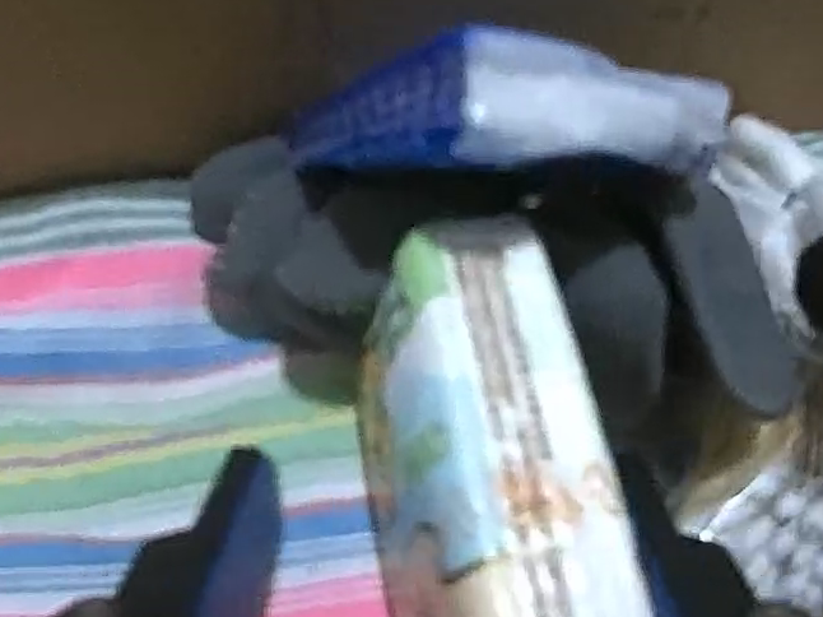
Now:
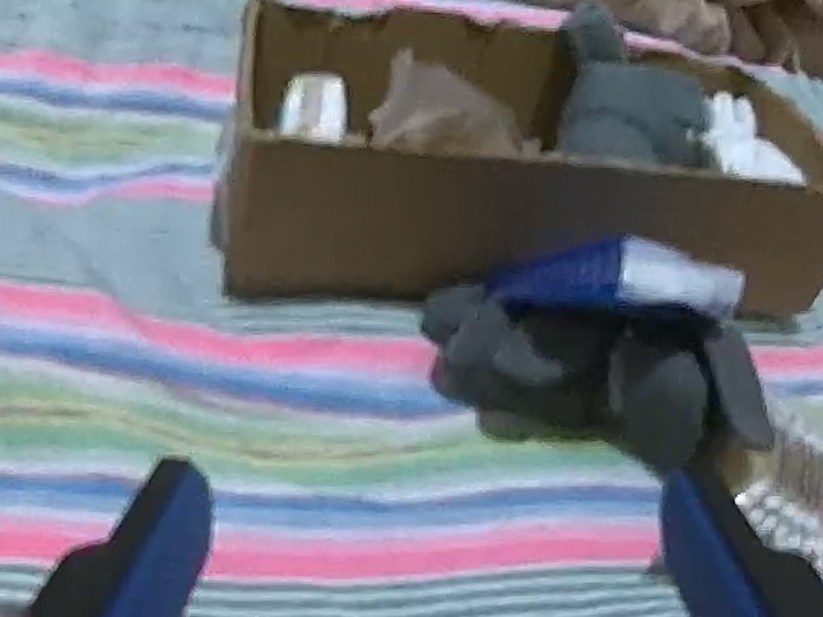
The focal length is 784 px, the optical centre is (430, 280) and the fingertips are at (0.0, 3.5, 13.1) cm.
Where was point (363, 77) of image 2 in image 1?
out of view
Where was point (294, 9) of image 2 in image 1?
out of view
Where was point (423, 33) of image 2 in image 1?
out of view
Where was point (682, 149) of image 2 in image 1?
out of view
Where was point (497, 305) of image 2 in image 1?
[291, 176]
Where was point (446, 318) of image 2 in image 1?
[217, 205]
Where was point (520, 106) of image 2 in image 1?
out of view
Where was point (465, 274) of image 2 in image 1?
[258, 124]
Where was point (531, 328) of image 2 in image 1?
[343, 212]
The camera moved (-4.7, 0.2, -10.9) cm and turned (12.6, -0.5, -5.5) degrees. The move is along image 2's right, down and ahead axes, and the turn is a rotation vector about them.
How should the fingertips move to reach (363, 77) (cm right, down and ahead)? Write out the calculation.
In image 1: out of view, so can't triangulate
Depth ~ 34.5 cm
Right of the camera ~ -3.0 cm
Down from the camera ~ -9.2 cm
Offset = (right, down, depth) - fingertips = (-3.0, -9.2, 34.5) - (0.0, 3.5, 13.1) = (-3.0, -12.7, 21.4) cm
Would the fingertips close on that exact spot? no
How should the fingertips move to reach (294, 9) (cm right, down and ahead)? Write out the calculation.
In image 1: out of view, so can't triangulate
Depth ~ 32.4 cm
Right of the camera ~ -5.9 cm
Down from the camera ~ -11.8 cm
Offset = (right, down, depth) - fingertips = (-5.9, -11.8, 32.4) - (0.0, 3.5, 13.1) = (-5.9, -15.3, 19.3) cm
Would the fingertips close on that exact spot? no
